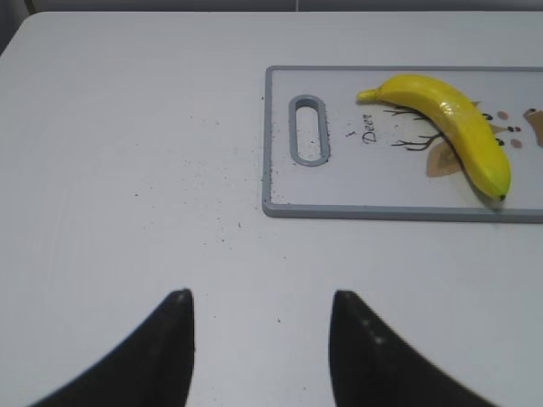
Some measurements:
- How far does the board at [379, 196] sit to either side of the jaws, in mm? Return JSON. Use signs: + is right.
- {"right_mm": 111}
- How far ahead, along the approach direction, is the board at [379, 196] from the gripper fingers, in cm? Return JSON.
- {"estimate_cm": 28.7}
